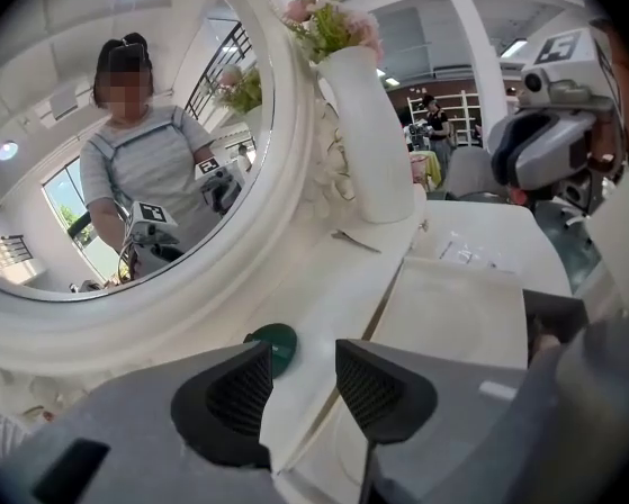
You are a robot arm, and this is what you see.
Q: Estimate depth: the green compact near <278, 342>.
A: Roughly 14.0 centimetres
Q: Based on this photo, what's the distance between the green compact near <278, 342> and point <437, 293>?
A: Roughly 16.6 centimetres
Q: Please report the distance between the lens and point <179, 327>.
A: Roughly 11.1 centimetres
